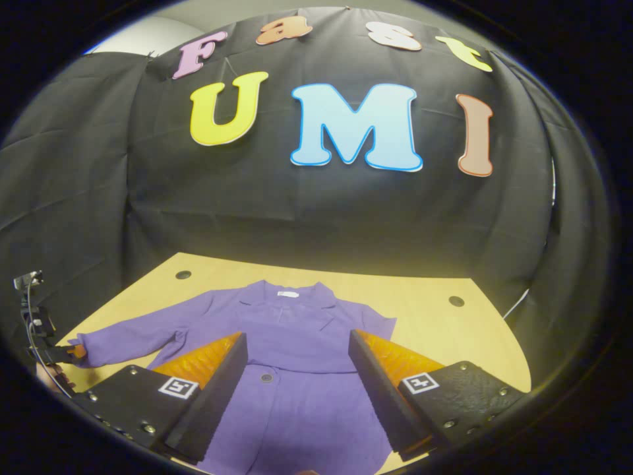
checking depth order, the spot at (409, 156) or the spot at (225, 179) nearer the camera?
The spot at (409, 156).
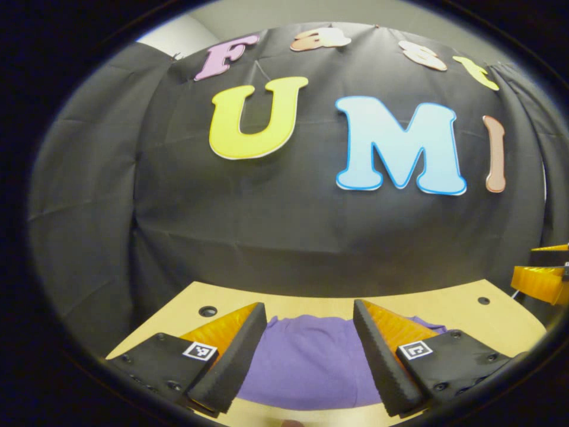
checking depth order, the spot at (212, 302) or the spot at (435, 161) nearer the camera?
The spot at (435, 161).
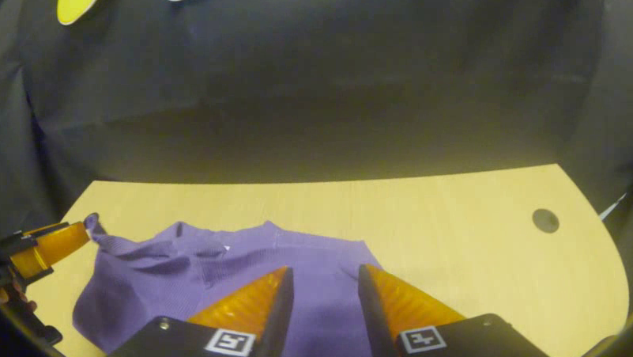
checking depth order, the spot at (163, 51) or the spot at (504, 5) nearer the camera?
The spot at (504, 5).
